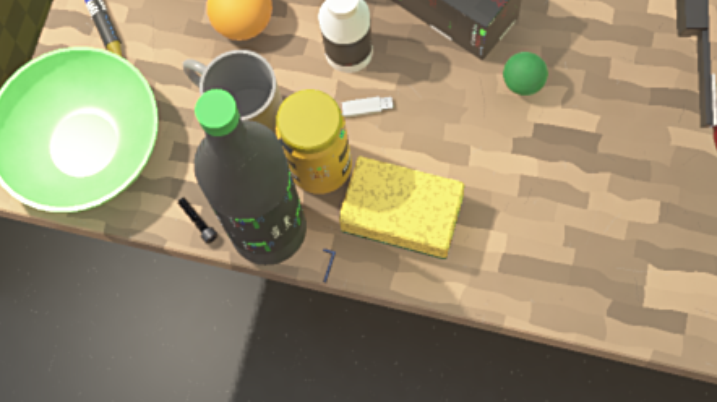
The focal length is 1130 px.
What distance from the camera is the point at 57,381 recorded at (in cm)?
172.7

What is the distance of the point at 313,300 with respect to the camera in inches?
68.75

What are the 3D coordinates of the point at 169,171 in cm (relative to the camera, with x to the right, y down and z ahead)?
(-19.0, -3.0, 112.0)

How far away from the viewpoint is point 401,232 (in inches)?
41.26

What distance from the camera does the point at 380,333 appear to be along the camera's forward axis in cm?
172.6

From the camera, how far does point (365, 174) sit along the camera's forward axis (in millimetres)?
1067

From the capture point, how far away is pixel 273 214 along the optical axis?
95.5cm

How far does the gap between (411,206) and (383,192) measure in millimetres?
29

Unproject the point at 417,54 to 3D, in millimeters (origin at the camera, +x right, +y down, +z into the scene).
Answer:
(60, -149, 1146)

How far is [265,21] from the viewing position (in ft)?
3.706

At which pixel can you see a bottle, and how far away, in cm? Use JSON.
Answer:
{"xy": [247, 182], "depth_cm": 88.9}

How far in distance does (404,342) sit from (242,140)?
36.17 inches

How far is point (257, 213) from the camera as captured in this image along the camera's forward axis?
36.71 inches
